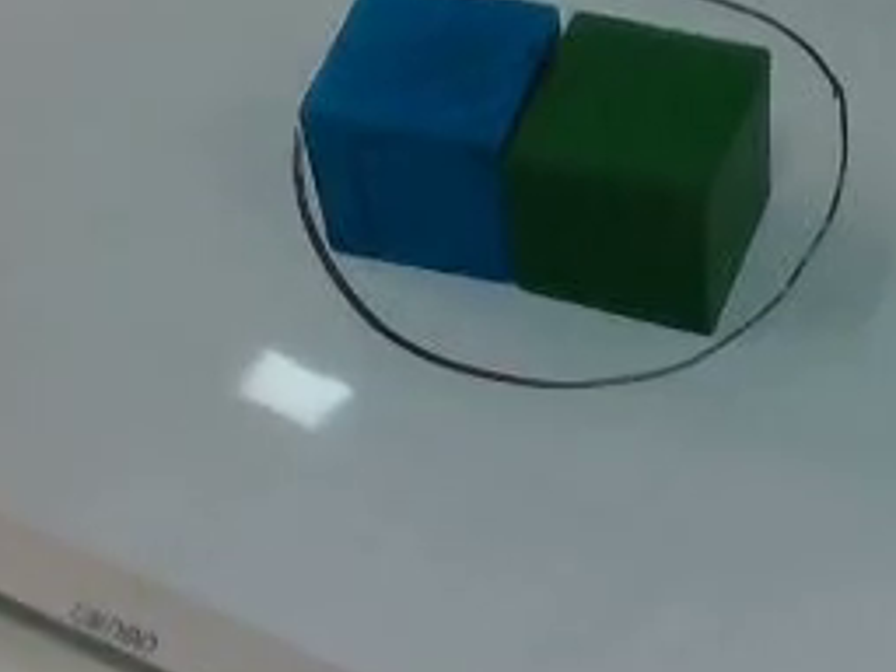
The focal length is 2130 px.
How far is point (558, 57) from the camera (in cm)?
49.5
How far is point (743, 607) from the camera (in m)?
0.452
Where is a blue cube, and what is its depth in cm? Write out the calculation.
Location: (418, 127)
Opposite edges: (305, 102), (508, 140)
Size in pixels = √((508 − 305)² + (140 − 102)²) = 207 px
Actual size ≈ 4.9 cm
Distance from the camera = focal length × actual size / size in pixels = 2130 × 4.9 / 207 = 50.4 cm
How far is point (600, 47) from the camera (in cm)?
49.7
